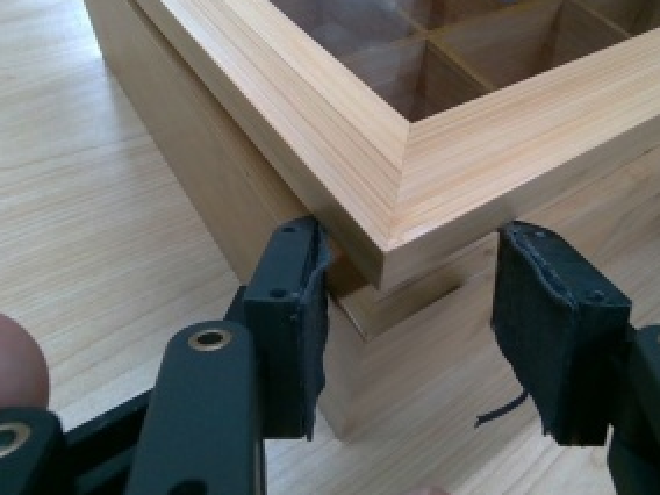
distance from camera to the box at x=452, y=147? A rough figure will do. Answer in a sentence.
In camera coordinates, the box at x=452, y=147 has a depth of 9 centimeters.
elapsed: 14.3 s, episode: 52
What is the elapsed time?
14.3 s
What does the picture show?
A black two-fingered gripper is at the corner of a slightly raised lid on a wooden box with divided compartments, on a light wood-grain surface.
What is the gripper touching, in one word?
Lid
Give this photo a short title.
Gripper at a wooden box's corner
